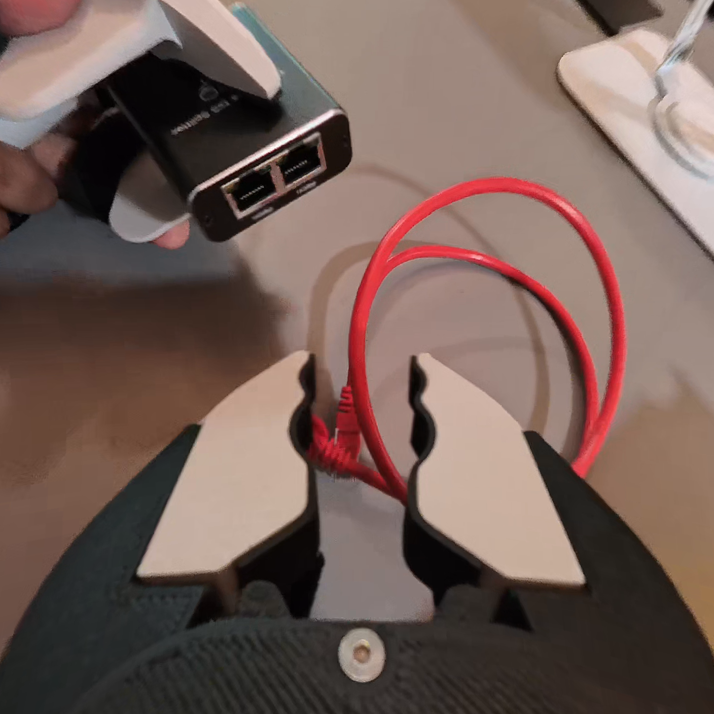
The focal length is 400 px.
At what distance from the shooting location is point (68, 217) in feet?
0.596

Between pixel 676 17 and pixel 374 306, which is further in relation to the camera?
pixel 676 17

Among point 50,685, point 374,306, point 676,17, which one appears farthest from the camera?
point 676,17

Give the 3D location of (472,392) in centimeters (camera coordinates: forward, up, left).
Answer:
(10.7, -1.0, -3.2)

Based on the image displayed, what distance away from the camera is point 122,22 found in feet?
0.346

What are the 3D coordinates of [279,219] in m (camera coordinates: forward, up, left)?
(0.209, 0.069, 0.039)

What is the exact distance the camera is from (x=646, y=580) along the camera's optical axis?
0.199ft

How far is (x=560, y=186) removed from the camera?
0.275 m

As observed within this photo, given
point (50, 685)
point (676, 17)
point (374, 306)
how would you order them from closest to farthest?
point (50, 685) → point (374, 306) → point (676, 17)

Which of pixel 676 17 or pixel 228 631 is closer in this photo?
pixel 228 631

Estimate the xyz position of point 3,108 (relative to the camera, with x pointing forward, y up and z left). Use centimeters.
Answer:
(10.3, 6.0, 8.7)

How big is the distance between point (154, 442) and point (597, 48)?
44.7 centimetres

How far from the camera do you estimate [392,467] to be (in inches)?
5.50

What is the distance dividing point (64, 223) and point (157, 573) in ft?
0.584

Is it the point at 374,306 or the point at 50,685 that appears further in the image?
the point at 374,306

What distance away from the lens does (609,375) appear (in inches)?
8.19

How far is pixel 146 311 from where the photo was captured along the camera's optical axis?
0.174 m

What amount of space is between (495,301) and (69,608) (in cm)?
21.7

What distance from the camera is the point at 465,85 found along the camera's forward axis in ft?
0.948

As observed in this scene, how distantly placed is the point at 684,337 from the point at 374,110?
0.243 meters

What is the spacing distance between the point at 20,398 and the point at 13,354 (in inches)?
0.72

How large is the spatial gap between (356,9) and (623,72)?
0.229m

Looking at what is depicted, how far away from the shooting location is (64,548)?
0.136m
